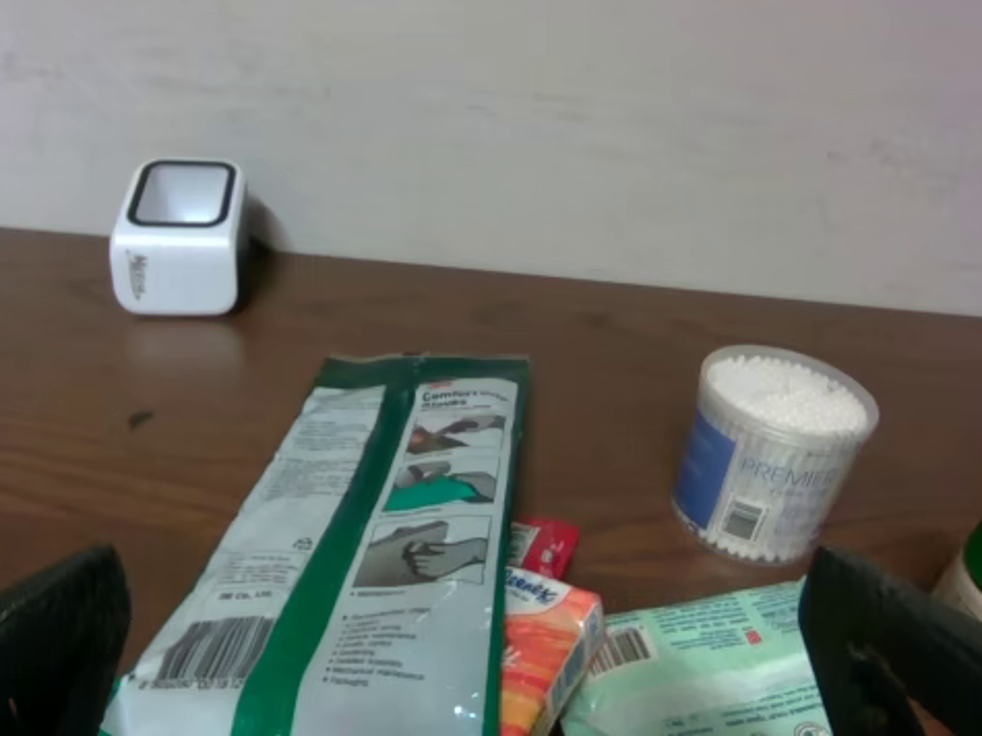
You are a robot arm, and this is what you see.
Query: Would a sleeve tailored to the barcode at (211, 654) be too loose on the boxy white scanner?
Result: No
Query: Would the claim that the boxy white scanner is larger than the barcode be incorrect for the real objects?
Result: No
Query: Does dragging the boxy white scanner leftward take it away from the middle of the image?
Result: Yes
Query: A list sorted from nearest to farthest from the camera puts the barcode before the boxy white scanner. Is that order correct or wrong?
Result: Correct
